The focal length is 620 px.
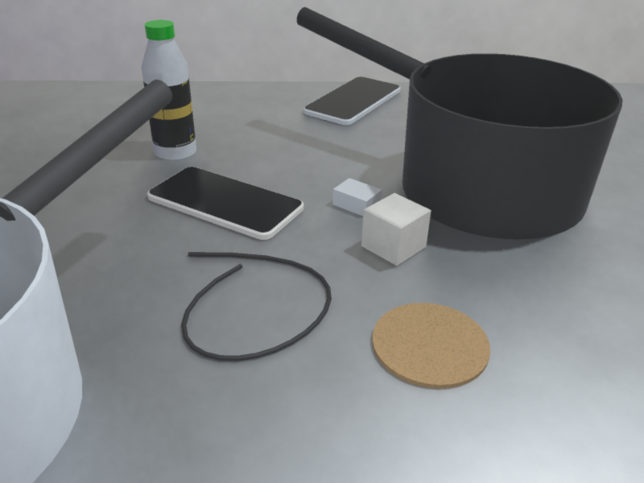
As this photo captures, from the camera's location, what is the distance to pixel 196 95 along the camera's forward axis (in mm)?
874

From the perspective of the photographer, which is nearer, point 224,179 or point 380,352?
point 380,352

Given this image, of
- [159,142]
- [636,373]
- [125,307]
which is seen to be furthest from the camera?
[159,142]

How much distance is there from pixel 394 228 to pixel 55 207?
344 mm

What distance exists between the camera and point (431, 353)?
0.455 metres

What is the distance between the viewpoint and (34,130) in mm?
771

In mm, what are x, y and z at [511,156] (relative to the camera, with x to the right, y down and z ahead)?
(165, -74, 539)

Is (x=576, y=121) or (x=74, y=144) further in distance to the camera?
(x=576, y=121)

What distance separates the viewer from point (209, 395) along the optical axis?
42.4cm

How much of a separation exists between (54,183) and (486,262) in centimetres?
36.3

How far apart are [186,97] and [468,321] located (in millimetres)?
398

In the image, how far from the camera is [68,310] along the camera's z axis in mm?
494

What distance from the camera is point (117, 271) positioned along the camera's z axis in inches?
21.12

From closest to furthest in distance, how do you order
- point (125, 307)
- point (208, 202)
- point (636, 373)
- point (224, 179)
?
point (636, 373)
point (125, 307)
point (208, 202)
point (224, 179)

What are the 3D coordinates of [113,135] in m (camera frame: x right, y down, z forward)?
(-0.158, -0.081, 0.471)

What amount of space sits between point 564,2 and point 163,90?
87.9 cm

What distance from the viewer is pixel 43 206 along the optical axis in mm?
429

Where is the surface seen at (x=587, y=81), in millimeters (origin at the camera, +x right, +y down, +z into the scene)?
(274, -165, 640)

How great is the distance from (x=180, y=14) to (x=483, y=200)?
29.74 inches

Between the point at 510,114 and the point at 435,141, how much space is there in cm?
18.9

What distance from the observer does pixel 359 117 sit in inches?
31.95

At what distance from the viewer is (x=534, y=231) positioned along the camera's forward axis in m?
0.585

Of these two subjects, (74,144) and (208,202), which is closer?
(74,144)
